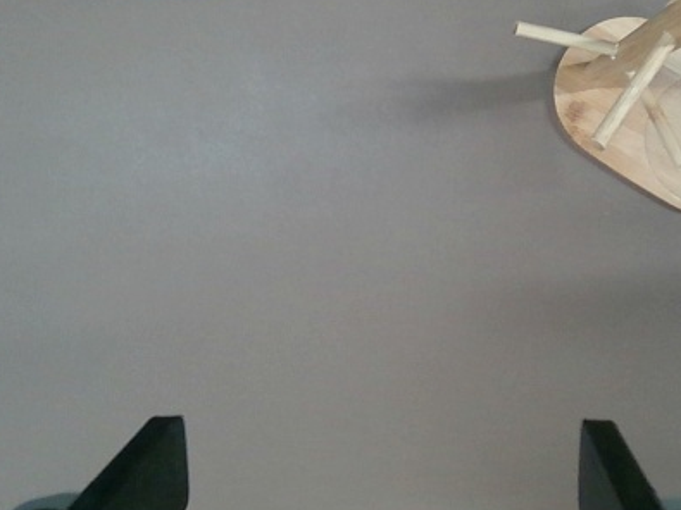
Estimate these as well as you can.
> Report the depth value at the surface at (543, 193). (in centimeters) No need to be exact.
I'd say 59 centimeters.
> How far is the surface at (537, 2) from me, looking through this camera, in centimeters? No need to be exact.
Close to 57 centimeters.
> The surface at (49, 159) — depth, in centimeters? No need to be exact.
Estimated at 66 centimeters.
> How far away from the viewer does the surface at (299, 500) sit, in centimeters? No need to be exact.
The surface at (299, 500) sits about 67 centimeters away.
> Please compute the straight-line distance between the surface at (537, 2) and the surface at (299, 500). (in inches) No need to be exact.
Straight line: 20 inches.
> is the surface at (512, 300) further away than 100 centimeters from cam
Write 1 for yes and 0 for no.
0
